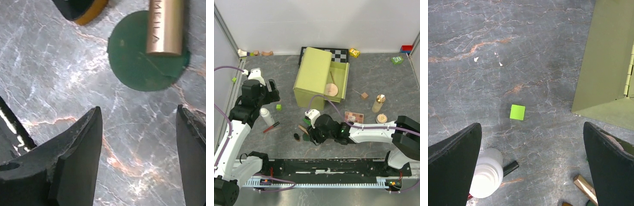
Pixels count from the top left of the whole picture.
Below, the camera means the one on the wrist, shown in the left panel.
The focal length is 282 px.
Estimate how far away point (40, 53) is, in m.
0.207
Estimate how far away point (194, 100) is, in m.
0.185
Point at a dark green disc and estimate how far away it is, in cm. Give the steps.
Pixel: (134, 65)
Endpoints: (113, 30), (177, 78)
Apparent span = √((177 - 113)² + (78 - 30)²) = 80 px
Actual span ≈ 5.3 cm
Distance = focal length × actual span / apparent span = 282 × 5.3 / 80 = 18.7 cm
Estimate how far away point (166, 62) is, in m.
0.178
